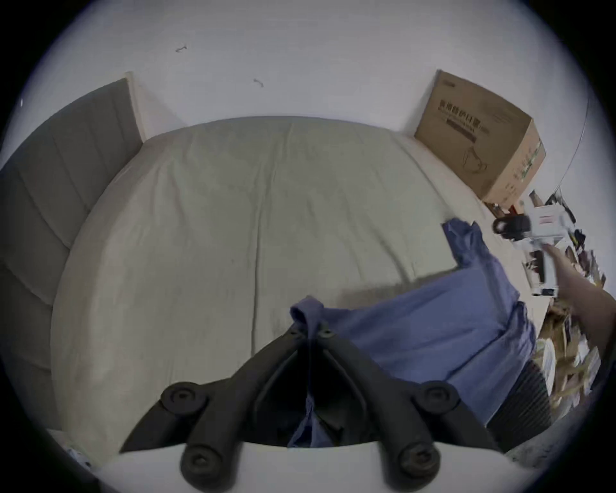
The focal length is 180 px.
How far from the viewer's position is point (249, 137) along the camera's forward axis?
51.1cm

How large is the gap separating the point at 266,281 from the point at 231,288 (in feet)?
0.16

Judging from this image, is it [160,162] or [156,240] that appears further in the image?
[160,162]

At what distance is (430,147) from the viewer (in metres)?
0.80

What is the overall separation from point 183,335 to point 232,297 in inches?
3.40

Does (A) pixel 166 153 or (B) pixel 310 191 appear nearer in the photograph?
(B) pixel 310 191

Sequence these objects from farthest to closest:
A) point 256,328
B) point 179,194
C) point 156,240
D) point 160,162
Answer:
1. point 160,162
2. point 179,194
3. point 156,240
4. point 256,328

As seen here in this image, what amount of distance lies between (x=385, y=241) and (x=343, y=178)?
191 millimetres

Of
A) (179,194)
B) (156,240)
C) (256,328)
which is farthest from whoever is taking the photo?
(179,194)

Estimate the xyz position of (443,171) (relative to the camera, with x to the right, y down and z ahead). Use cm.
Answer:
(58.6, -32.8, 60.8)

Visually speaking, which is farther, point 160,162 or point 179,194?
point 160,162

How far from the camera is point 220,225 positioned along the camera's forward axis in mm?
287

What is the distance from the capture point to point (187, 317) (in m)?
0.20

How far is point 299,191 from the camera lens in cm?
36.1

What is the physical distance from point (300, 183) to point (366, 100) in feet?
2.47

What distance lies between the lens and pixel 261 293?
0.23 m

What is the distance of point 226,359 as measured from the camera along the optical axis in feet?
0.57

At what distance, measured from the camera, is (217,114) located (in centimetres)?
62.3

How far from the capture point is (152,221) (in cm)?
27.4

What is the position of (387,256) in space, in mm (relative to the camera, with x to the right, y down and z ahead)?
(134, 16, 292)

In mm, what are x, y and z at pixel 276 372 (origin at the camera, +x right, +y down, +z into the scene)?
(-13, 51, 63)

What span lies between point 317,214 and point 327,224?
2.8cm

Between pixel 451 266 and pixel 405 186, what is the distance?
0.837ft
